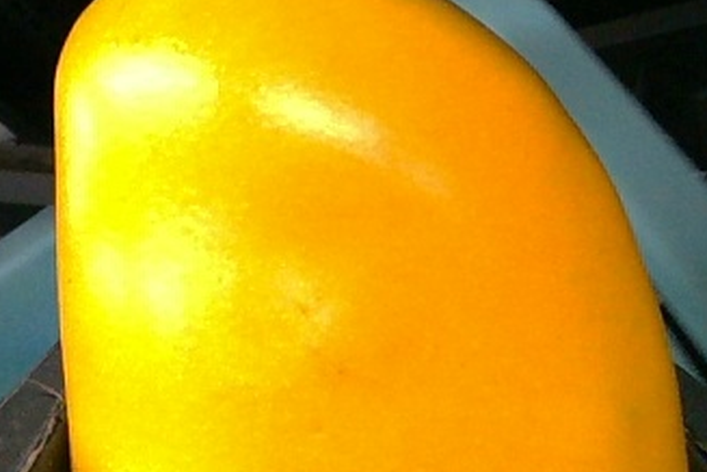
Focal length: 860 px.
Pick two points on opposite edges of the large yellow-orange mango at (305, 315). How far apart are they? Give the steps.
Actual size ≈ 5.2 cm
Edges: (60, 329), (656, 296)
Size in the image = √((656 − 60)² + (329 − 296)²) = 597 px
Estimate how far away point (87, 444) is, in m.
0.072
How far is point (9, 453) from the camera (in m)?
0.073
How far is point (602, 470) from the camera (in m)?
0.066
